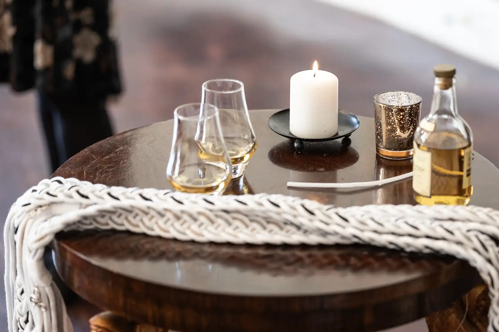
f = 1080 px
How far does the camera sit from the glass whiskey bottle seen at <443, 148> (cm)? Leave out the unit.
120
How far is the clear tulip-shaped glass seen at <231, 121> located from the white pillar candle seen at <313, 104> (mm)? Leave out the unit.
111
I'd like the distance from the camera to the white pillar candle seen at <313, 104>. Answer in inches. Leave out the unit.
54
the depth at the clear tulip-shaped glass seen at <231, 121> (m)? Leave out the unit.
1.32
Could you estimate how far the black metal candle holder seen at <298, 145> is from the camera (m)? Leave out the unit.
1.38
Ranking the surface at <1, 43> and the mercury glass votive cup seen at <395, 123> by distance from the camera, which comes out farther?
surface at <1, 43>
